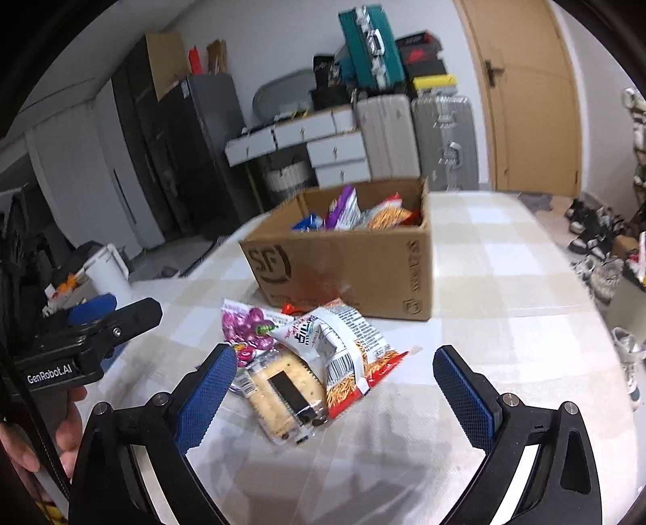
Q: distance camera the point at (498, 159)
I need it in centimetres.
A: 142.9
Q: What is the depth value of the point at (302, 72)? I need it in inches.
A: 53.9
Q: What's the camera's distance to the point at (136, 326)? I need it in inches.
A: 4.1
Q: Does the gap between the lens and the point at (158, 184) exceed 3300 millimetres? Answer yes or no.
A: No
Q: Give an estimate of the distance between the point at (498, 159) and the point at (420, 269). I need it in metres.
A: 1.918
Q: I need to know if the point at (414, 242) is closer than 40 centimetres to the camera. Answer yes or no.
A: Yes
